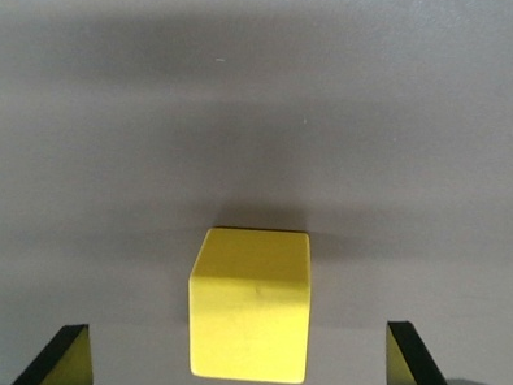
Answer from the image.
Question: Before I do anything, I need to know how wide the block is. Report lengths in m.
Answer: approx. 0.049m

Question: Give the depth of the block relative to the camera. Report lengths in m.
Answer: approx. 0.199m

